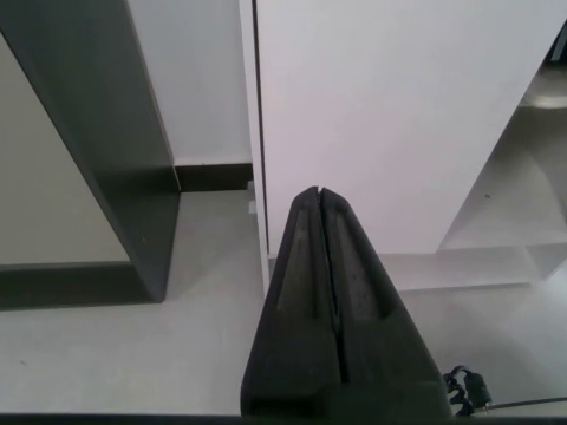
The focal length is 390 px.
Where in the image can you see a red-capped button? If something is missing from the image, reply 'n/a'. n/a
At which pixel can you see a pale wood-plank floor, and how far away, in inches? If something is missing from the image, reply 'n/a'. n/a
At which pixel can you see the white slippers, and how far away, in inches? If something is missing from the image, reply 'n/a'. n/a
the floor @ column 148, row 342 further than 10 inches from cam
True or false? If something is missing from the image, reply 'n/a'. true
